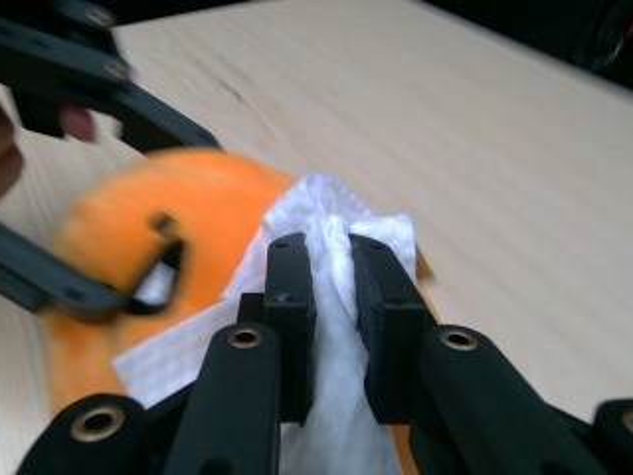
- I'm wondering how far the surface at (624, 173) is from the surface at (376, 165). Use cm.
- About 19.4 cm.
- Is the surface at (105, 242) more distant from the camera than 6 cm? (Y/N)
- Y.
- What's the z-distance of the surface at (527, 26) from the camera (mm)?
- About 1501 mm.
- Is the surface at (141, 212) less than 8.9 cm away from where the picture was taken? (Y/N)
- N.
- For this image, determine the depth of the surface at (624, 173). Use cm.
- About 34.9 cm.
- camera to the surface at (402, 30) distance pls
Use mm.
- About 516 mm.
